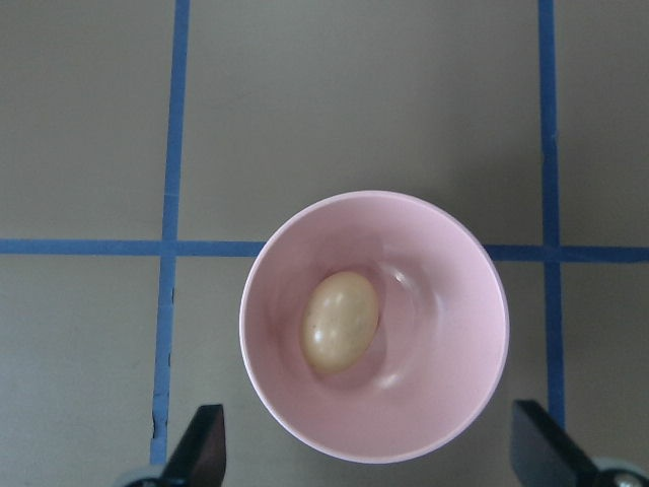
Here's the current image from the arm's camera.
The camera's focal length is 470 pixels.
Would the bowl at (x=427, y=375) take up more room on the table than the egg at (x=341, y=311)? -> yes
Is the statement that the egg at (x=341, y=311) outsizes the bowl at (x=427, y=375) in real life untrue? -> yes
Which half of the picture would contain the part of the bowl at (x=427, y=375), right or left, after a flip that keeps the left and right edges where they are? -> right
